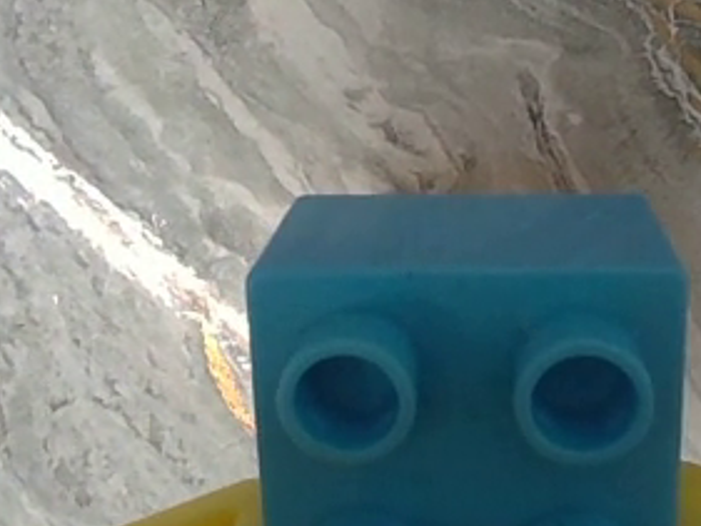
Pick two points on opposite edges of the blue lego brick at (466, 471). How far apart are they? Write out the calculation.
Real size ≈ 3.2 cm
Edge pixels: (260, 471), (677, 471)
Size in pixels = 677 - 260 = 417 px
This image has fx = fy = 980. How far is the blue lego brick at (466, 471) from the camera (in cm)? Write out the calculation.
Distance = focal length × real size / size in pixels = 980 × 3.2 / 417 = 7.5 cm
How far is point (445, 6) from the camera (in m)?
0.124
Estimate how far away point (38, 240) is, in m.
0.134
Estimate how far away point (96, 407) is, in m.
0.140
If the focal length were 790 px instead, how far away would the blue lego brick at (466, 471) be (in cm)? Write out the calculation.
Distance = focal length × real size / size in pixels = 790 × 3.2 / 417 = 6.1 cm
